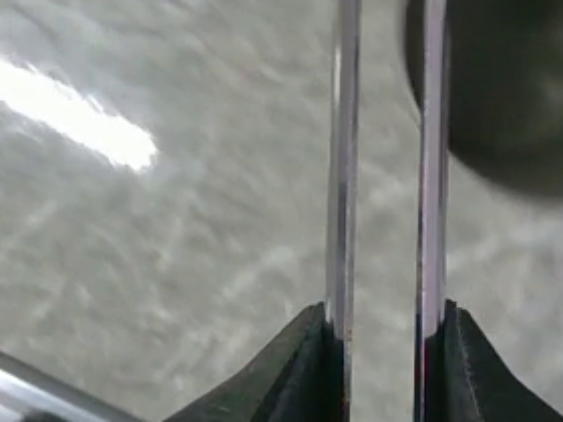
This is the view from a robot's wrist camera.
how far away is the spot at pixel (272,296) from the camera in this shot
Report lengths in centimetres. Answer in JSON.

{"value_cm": 40.8}

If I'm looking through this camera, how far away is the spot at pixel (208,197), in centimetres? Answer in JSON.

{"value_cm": 40.3}

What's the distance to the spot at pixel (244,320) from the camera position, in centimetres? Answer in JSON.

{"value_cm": 41.3}

